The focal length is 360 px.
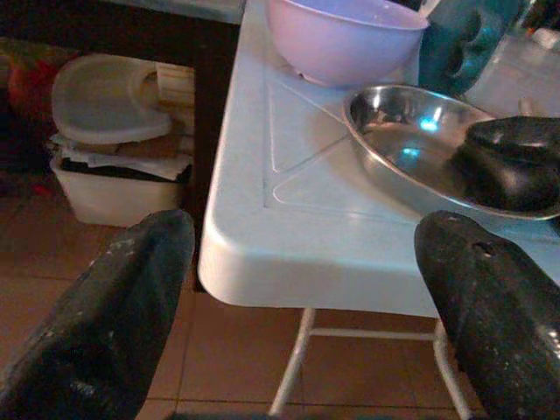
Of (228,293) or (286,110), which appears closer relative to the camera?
(228,293)

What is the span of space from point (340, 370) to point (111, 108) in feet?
2.839

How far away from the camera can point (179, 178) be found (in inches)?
34.15

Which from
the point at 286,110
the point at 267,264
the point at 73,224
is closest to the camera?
the point at 267,264

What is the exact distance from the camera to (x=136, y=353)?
0.214 feet

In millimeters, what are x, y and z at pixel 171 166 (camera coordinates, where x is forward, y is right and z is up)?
(849, -273, 100)

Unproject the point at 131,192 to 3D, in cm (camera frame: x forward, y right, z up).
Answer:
(88.7, -38.4, 4.1)

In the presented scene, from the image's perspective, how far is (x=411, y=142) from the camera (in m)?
0.265

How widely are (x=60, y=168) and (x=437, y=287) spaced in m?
0.958

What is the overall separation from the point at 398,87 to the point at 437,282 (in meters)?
0.216

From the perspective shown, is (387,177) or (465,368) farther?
(387,177)

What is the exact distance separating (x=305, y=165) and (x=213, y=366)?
725 mm

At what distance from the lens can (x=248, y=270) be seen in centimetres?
16.3

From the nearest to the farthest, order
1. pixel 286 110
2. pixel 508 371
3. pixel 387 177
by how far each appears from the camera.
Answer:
pixel 508 371, pixel 387 177, pixel 286 110

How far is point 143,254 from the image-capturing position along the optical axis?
0.070m

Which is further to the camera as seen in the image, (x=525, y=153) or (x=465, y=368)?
(x=525, y=153)

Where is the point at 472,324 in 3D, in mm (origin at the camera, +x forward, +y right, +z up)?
(72, 38, -24)

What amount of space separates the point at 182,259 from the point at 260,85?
0.237 m

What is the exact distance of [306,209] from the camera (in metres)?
0.188

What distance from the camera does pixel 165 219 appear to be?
0.287 ft

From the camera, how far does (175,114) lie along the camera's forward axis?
3.059 ft

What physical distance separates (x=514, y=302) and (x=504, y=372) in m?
0.013

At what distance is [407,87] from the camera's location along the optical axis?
0.269 m
